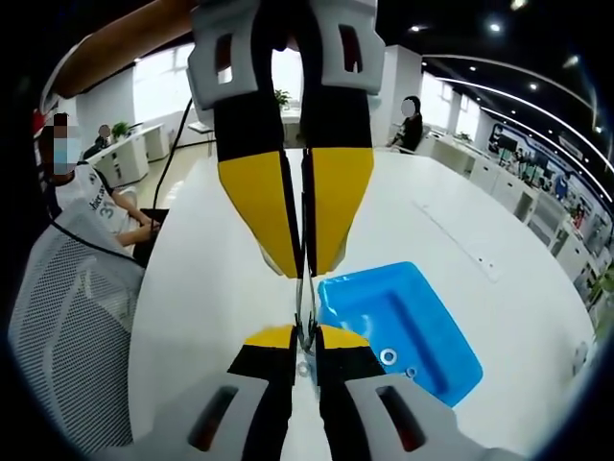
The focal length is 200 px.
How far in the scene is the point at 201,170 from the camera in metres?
0.555

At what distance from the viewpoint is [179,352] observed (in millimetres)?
159

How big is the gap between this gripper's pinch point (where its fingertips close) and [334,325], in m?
0.049

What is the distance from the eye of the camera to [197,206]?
0.388 meters

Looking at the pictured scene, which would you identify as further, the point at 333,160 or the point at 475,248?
the point at 475,248

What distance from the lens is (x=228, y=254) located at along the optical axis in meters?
0.286

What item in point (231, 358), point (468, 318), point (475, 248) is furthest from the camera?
point (475, 248)

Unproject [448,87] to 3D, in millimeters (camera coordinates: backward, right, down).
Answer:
(-3267, 3668, -3843)

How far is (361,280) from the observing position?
20.7cm

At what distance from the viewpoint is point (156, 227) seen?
650mm

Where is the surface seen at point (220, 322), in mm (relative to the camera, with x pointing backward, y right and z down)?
(-199, -100, 99)

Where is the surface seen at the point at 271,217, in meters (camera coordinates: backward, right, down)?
(-0.066, -0.012, -0.006)

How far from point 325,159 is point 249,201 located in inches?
1.09

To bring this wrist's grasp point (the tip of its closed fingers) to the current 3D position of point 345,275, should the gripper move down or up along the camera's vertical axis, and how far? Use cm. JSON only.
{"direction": "up", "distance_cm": 2.1}

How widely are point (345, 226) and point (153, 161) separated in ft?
14.868

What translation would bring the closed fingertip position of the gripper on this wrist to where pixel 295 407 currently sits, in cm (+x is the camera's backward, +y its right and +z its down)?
(-0.9, -1.6, 9.5)

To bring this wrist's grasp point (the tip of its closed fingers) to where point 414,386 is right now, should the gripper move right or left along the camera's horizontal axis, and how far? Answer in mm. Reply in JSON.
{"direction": "right", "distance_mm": 32}

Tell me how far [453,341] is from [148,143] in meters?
4.552

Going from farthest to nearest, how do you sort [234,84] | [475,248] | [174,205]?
1. [174,205]
2. [475,248]
3. [234,84]

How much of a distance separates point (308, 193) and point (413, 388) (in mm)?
77

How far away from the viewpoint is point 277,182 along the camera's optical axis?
0.205 ft

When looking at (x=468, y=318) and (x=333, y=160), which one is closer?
(x=333, y=160)

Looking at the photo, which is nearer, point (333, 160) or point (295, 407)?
point (333, 160)

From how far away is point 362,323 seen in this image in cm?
20.9

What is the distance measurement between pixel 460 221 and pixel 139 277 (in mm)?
683

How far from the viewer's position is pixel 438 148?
2.329 m

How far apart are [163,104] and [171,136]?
2.638 ft
